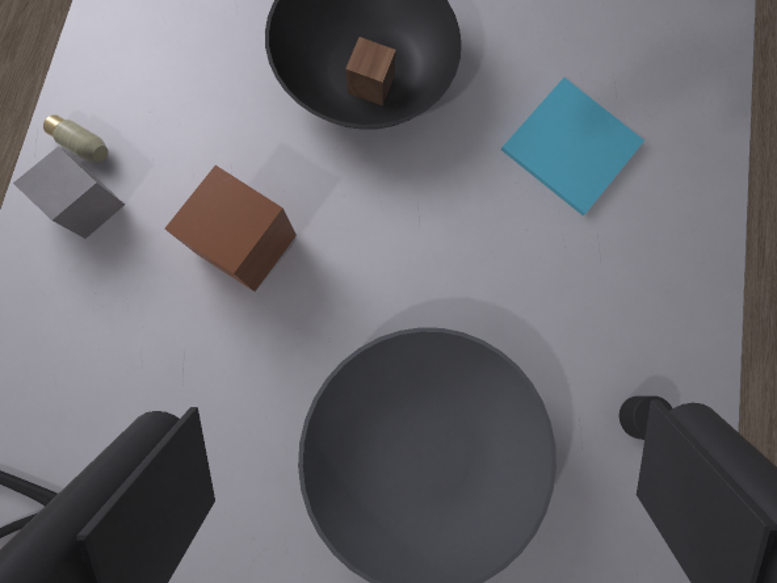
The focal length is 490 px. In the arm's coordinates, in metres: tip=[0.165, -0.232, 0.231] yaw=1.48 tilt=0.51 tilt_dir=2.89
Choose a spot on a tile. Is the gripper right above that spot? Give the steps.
Tile: at (572, 146)
Spot straight below the gripper: (391, 413)
Offset right in the image ≈ 0.153 m
Offset up in the image ≈ 0.218 m
Image right, in the arm's axes = (cos(yaw), sin(yaw)) = (cos(1.48), sin(1.48)) = (0.091, 0.996)
Image up, in the arm's axes = (-sin(yaw), cos(yaw)) = (-0.996, 0.091)
Move = offset right * image right + offset up * image up = 0.153 * (0.091, 0.996) + 0.218 * (-0.996, 0.091) = (-0.203, 0.172) m
Goal = tip + move = (0.165, -0.232) + (-0.203, 0.172) = (-0.038, -0.060) m
Distance to move = sqrt((-0.203)^2 + 0.172^2) = 0.266 m
Lined up (within 0.02 m)? 0.266 >= 0.02, so no
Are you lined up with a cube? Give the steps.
Cube: at (232, 227)
Spot straight below the gripper: (391, 413)
Offset right in the image ≈ -0.106 m
Offset up in the image ≈ 0.124 m
Image right, in the arm's axes = (cos(yaw), sin(yaw)) = (cos(1.48), sin(1.48)) = (0.091, 0.996)
Image up, in the arm's axes = (-sin(yaw), cos(yaw)) = (-0.996, 0.091)
Move = offset right * image right + offset up * image up = -0.106 * (0.091, 0.996) + 0.124 * (-0.996, 0.091) = (-0.133, -0.094) m
Goal = tip + move = (0.165, -0.232) + (-0.133, -0.094) = (0.032, -0.326) m
Distance to move = sqrt((-0.133)^2 + (-0.094)^2) = 0.163 m
Lined up (within 0.02 m)? 0.163 >= 0.02, so no
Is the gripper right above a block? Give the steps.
Block: at (370, 71)
Spot straight below the gripper: (391, 413)
Offset right in the image ≈ -0.015 m
Offset up in the image ≈ 0.258 m
Image right, in the arm's axes = (cos(yaw), sin(yaw)) = (cos(1.48), sin(1.48)) = (0.091, 0.996)
Image up, in the arm's axes = (-sin(yaw), cos(yaw)) = (-0.996, 0.091)
Move = offset right * image right + offset up * image up = -0.015 * (0.091, 0.996) + 0.258 * (-0.996, 0.091) = (-0.258, 0.009) m
Goal = tip + move = (0.165, -0.232) + (-0.258, 0.009) = (-0.093, -0.223) m
Distance to move = sqrt((-0.258)^2 + 0.009^2) = 0.258 m
Lined up (within 0.02 m)? 0.258 >= 0.02, so no
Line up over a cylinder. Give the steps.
Cylinder: at (638, 414)
Spot straight below the gripper: (391, 413)
Offset right in the image ≈ 0.179 m
Offset up in the image ≈ -0.003 m
Image right, in the arm's axes = (cos(yaw), sin(yaw)) = (cos(1.48), sin(1.48)) = (0.091, 0.996)
Image up, in the arm's axes = (-sin(yaw), cos(yaw)) = (-0.996, 0.091)
Move = offset right * image right + offset up * image up = 0.179 * (0.091, 0.996) + (-0.003) * (-0.996, 0.091) = (0.019, 0.178) m
Goal = tip + move = (0.165, -0.232) + (0.019, 0.178) = (0.184, -0.054) m
Distance to move = sqrt(0.019^2 + 0.178^2) = 0.179 m
Already lined up (within 0.02 m)? 0.179 >= 0.02, so no
